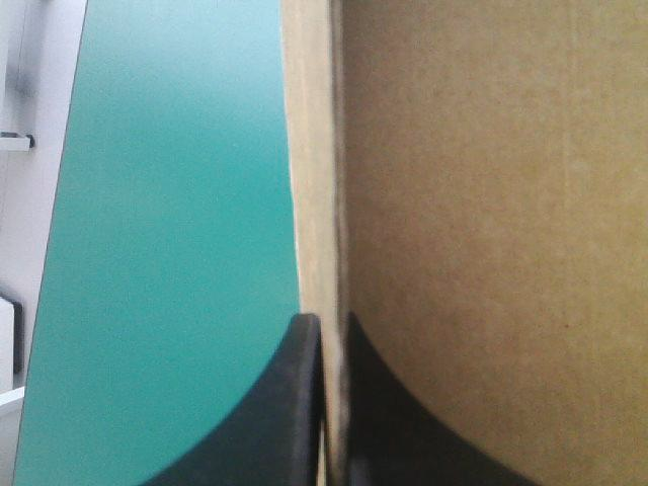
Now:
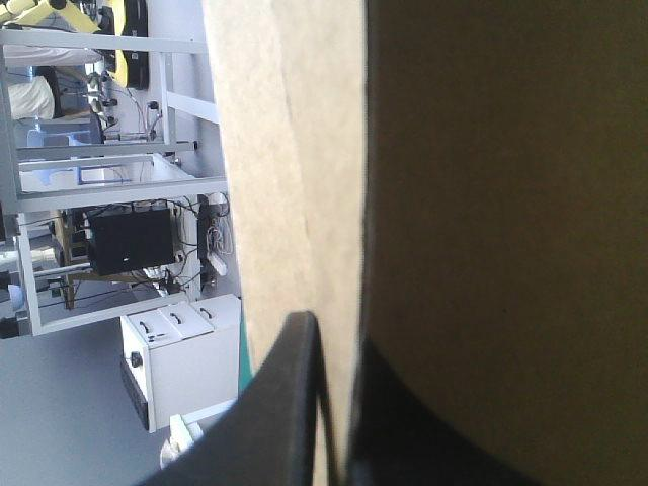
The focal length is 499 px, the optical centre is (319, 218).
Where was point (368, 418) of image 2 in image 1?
on the gripper
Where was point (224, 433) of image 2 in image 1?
on the gripper
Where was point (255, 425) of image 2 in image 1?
on the gripper
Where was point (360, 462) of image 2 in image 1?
on the gripper
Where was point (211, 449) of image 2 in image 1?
on the gripper
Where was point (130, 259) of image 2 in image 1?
out of view
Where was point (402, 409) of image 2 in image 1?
on the gripper
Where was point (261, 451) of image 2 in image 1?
on the gripper
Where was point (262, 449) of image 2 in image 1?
on the gripper
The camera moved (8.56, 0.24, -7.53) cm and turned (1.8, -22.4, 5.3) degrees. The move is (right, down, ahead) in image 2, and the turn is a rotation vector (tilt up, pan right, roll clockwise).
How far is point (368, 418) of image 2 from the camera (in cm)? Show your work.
In image 1: it moves with the camera, so can't triangulate
Depth by eye: about 7.4 cm
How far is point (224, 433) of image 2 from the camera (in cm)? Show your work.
In image 1: it moves with the camera, so can't triangulate
Depth by eye: about 7.1 cm
